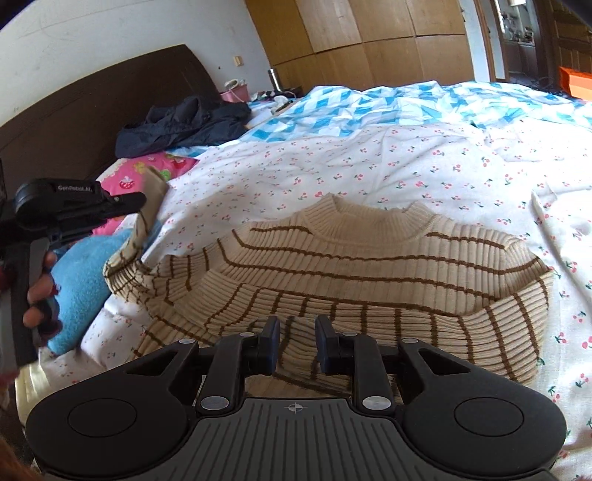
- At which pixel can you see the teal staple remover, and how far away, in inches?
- I don't see a teal staple remover.
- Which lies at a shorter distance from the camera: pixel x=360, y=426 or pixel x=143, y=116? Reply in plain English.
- Of the two, pixel x=360, y=426 and pixel x=143, y=116, the one nearest the camera is pixel x=360, y=426.
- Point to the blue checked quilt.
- x=407, y=107
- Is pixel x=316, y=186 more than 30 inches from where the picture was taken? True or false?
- False
